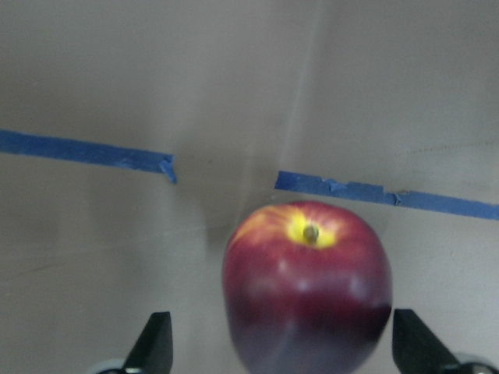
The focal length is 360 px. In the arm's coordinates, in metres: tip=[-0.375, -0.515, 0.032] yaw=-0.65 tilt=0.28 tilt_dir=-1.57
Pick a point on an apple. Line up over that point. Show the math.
Apple: at (307, 274)
Where the gripper would land: (279, 318)
Offset right in the picture: about 0.005 m
Offset up in the picture: about 0.033 m
Picture right, in the arm's axes = (cos(yaw), sin(yaw)) = (cos(-0.65), sin(-0.65)) = (0.796, -0.605)
Picture up, in the arm's axes = (-sin(yaw), cos(yaw)) = (0.605, 0.796)
Move = offset right * picture right + offset up * picture up = 0.005 * (0.796, -0.605) + 0.033 * (0.605, 0.796) = (0.024, 0.023) m
Target = tip + move = (-0.375, -0.515) + (0.024, 0.023) = (-0.351, -0.492) m
Distance to move = sqrt(0.024^2 + 0.023^2) = 0.033 m
Lined up before moving (within 0.02 m)? 0.033 >= 0.02, so no
